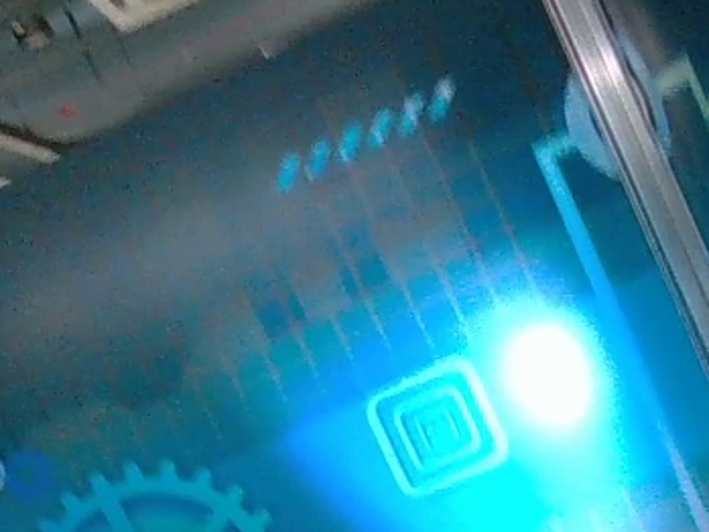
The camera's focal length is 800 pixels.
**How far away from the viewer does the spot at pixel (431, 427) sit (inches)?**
roughly 30.0 in

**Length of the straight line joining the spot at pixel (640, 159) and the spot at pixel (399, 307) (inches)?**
roughly 10.2 in

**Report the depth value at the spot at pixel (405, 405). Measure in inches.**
roughly 30.1 in

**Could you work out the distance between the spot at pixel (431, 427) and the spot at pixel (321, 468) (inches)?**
roughly 4.5 in

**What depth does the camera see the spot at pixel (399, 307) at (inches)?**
roughly 30.1 in

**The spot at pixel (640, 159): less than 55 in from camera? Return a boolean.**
true

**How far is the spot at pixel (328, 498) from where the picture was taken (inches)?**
roughly 30.2 in

